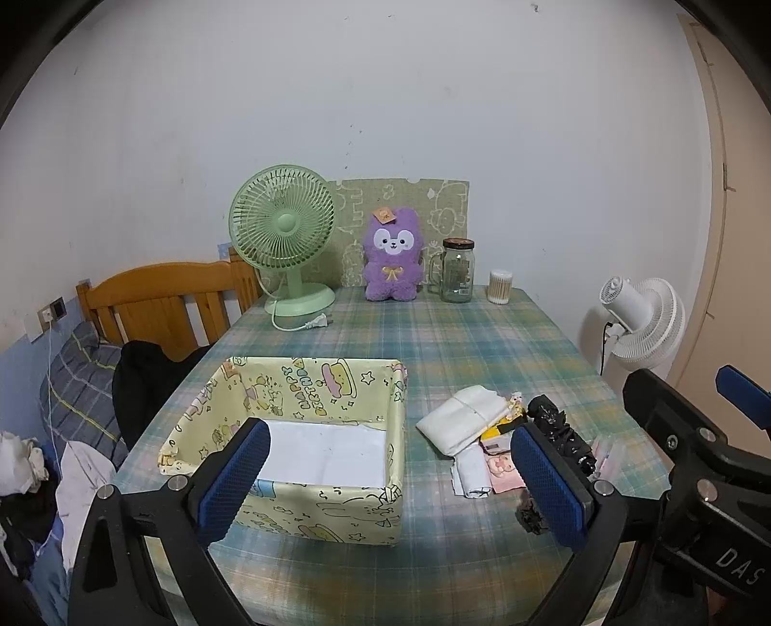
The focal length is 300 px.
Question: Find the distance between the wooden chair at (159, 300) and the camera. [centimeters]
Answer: ~75.5 cm

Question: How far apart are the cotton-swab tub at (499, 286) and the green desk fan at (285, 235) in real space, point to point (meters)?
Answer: ~0.474 m

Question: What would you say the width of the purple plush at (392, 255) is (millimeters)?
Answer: ~128 mm

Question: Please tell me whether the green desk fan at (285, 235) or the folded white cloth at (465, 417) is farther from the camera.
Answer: The green desk fan

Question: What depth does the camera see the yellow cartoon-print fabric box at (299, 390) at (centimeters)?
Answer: ~30.5 cm

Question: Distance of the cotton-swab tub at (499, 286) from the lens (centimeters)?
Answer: ~64.2 cm

